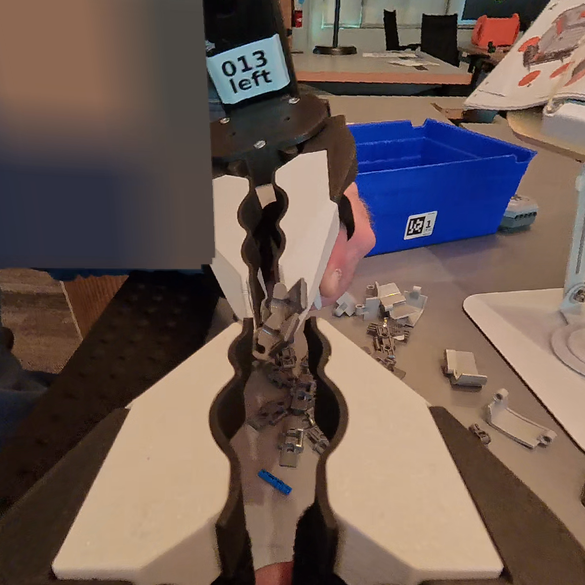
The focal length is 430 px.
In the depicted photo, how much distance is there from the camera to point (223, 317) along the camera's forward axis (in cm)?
42.0

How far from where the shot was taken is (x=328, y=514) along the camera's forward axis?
66 millimetres

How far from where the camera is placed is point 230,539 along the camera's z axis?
6.6 cm

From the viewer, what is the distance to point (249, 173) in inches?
9.37

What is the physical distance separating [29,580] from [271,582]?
0.188 metres

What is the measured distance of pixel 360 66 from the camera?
6.530 ft

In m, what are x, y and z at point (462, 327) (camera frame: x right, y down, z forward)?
(0.159, 0.037, 0.413)

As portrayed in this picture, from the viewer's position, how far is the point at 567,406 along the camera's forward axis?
318mm

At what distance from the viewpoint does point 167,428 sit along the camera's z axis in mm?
84

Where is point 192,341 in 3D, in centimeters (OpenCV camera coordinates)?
(-8.5, 4.4, 35.8)

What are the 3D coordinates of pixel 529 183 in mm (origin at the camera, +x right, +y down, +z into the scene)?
(402, -175, 794)

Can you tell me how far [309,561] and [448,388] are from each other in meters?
0.184

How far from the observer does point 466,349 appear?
383 mm

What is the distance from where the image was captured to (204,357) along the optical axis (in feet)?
0.357
